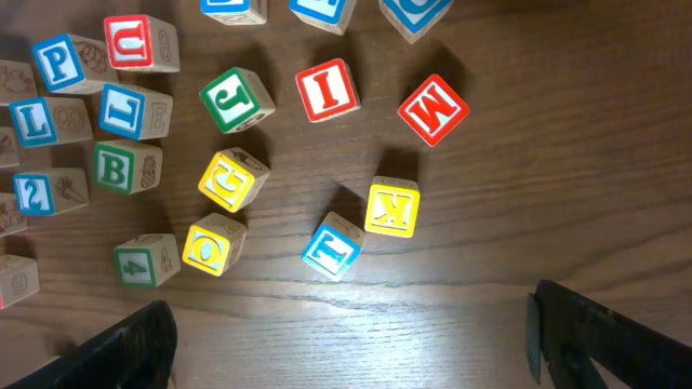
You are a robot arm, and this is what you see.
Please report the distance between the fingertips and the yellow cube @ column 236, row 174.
0.152 m

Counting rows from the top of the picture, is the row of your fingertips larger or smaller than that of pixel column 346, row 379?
smaller

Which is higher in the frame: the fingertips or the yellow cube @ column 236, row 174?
the yellow cube @ column 236, row 174

